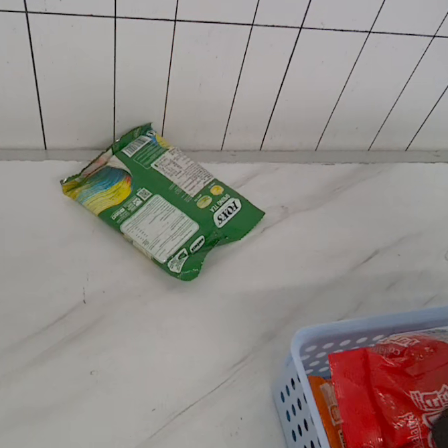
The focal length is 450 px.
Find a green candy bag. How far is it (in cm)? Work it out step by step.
Pixel: (145, 188)
Edges: (100, 153), (217, 244)
Apparent size = sqrt((217 - 100)^2 + (244 - 153)^2) = 148 px
True size ≈ 16.0 cm
Depth = focal length * true size / apparent size = 450 * 16.0 / 148 = 48.6 cm
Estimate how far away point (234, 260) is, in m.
0.462
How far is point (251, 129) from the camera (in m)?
0.531
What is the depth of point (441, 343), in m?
0.286
